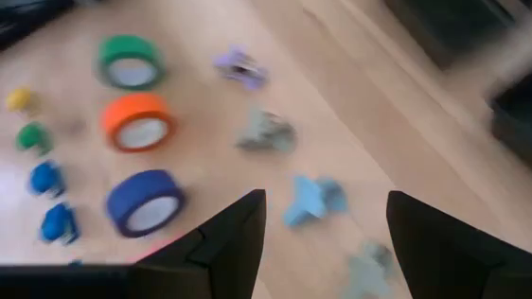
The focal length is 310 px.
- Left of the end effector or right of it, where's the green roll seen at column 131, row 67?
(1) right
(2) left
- (2)
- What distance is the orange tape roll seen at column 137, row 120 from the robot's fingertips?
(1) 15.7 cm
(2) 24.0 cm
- (2)
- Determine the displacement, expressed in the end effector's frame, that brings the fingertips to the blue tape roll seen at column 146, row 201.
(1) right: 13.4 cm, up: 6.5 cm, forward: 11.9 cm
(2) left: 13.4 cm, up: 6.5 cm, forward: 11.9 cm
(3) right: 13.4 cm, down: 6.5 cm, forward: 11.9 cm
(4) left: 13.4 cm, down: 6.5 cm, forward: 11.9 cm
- (4)
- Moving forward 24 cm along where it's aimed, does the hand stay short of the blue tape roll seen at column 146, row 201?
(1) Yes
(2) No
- (2)
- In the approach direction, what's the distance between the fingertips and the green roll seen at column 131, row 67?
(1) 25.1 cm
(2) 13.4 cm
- (1)
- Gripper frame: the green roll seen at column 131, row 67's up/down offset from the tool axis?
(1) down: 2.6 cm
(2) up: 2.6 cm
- (2)
